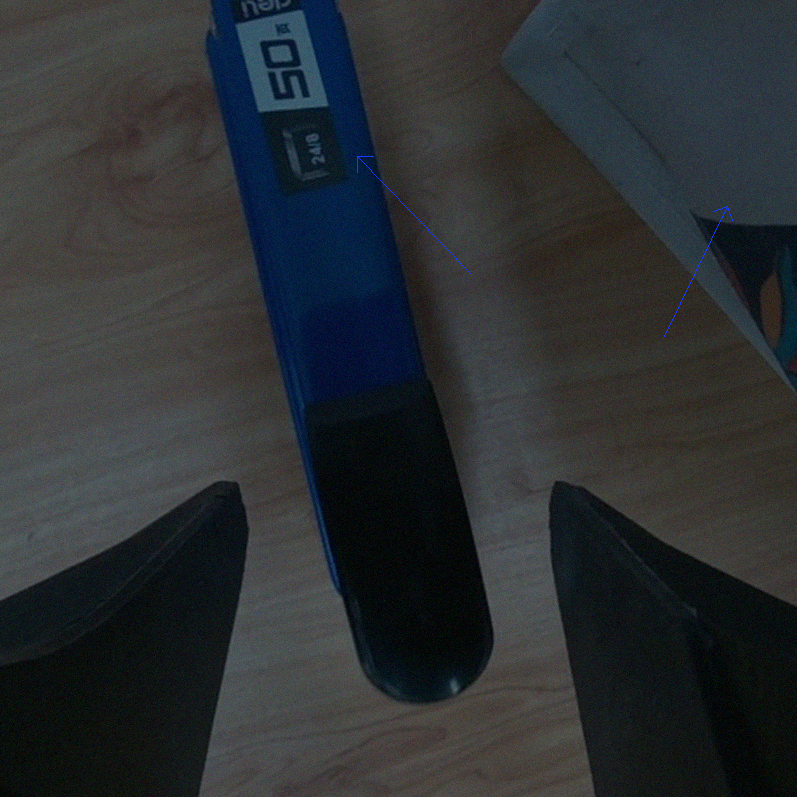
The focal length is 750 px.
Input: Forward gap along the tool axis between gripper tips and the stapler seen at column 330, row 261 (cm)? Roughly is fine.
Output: 3 centimeters
